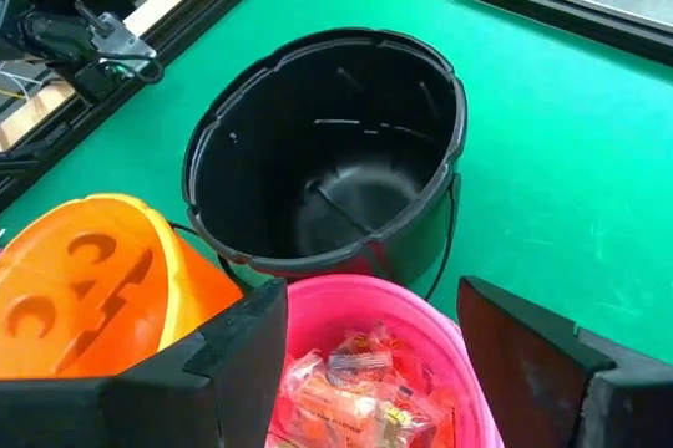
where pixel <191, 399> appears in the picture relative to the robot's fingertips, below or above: below
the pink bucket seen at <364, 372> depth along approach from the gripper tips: 3 inches
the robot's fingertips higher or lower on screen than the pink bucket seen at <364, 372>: higher
